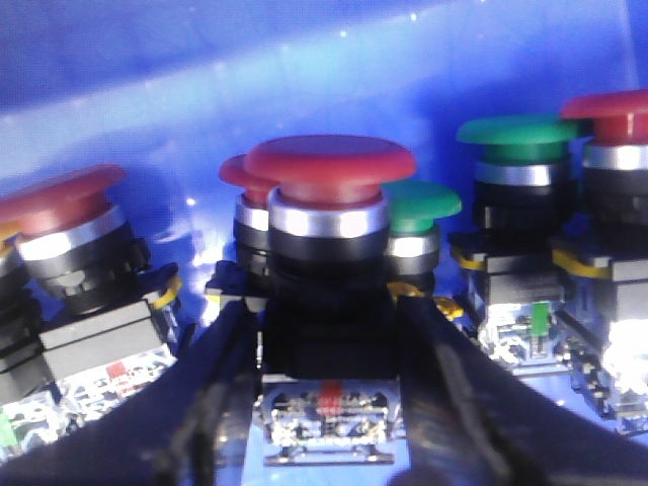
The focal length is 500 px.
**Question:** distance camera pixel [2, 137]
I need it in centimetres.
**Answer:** 16.0

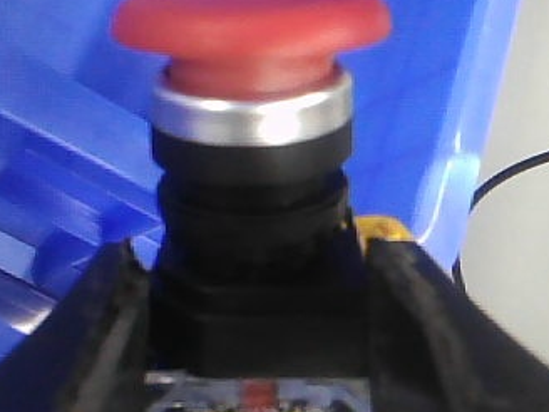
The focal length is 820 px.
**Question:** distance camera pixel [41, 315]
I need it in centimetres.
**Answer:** 30.7

